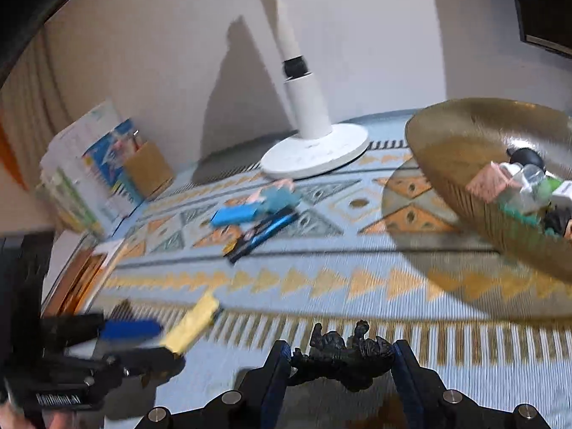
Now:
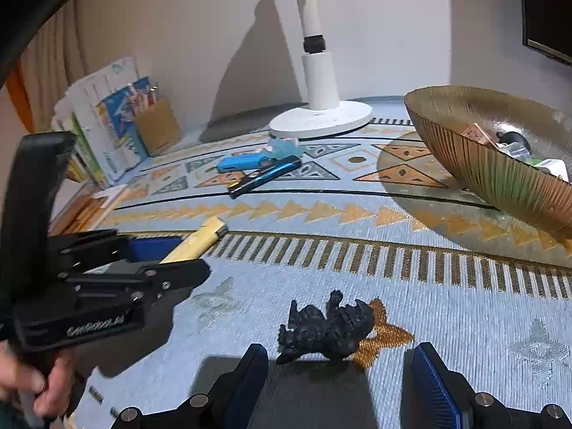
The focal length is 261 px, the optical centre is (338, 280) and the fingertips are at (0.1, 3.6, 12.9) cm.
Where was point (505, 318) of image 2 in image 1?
[527, 393]
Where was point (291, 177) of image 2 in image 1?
[290, 234]
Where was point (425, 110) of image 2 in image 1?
[428, 137]
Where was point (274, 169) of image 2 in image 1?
[270, 225]
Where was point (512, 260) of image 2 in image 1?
[535, 321]
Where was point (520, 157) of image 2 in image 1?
[536, 187]
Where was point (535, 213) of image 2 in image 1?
[555, 267]
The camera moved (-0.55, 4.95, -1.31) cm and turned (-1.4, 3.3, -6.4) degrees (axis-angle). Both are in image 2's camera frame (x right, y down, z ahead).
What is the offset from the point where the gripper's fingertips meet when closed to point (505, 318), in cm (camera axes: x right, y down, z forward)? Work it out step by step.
In image 1: (527, 393)
Lens distortion: too large to triangulate
Depth by eye ≈ 12.6 cm
Right of the camera ≈ 9.6 cm
Down from the camera ≈ 2.2 cm
From the fingertips = (right, down, depth) - fingertips = (9.6, 2.2, 12.6) - (0.1, 3.6, 12.9) = (9.5, -1.4, -0.3) cm
If I closed now, would that point be between the fingertips? no
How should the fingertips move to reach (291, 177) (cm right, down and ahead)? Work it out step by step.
In image 1: (290, 234)
Lens distortion: too large to triangulate
Depth by eye ≈ 24.6 cm
Right of the camera ≈ -4.7 cm
Down from the camera ≈ -10.3 cm
From the fingertips = (right, down, depth) - fingertips = (-4.7, -10.3, 24.6) - (0.1, 3.6, 12.9) = (-4.8, -13.9, 11.7) cm
If I closed now, would that point be between the fingertips? no
